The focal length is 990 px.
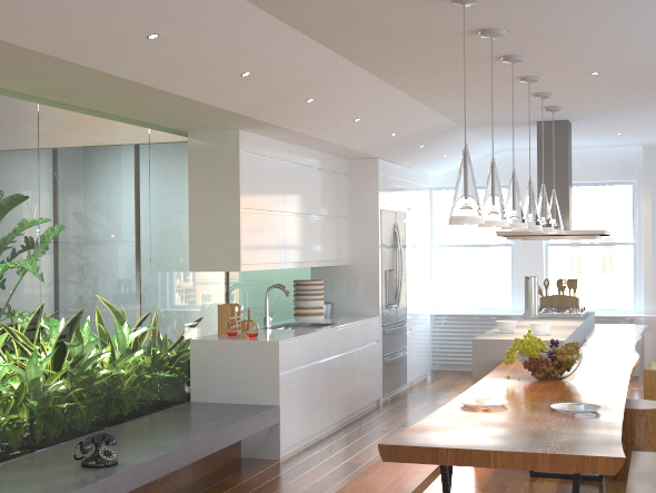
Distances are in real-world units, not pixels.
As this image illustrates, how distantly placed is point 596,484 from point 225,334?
2.86 metres

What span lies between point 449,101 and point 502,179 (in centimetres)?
409

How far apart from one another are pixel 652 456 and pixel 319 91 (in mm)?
2913

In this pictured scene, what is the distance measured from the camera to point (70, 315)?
5574mm

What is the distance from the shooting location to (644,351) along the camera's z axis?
10712 millimetres

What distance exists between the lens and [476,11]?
456 centimetres

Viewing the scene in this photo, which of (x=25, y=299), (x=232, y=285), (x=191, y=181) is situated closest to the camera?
(x=25, y=299)

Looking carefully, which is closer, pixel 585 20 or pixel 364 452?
pixel 585 20

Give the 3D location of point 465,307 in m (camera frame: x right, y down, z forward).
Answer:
(1.61, 0.72, 11.55)

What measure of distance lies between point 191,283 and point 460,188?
10.5ft

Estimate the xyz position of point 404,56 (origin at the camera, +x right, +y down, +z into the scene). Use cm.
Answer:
(43, -108, 561)

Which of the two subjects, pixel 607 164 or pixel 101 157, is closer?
pixel 101 157

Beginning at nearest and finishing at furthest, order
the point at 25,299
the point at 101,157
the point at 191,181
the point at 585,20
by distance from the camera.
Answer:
the point at 585,20
the point at 25,299
the point at 101,157
the point at 191,181

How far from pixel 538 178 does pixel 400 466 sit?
14.5 feet

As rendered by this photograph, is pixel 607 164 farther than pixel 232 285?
Yes

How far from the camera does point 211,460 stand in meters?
6.37

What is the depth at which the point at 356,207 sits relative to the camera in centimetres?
915

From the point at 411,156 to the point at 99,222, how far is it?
14.2 ft

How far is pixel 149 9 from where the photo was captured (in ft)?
13.4

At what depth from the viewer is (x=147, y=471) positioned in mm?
4998

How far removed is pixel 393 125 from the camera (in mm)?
7858

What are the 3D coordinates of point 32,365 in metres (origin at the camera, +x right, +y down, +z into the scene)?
(-1.56, 0.63, 5.24)

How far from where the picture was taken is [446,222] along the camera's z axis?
11.7 meters
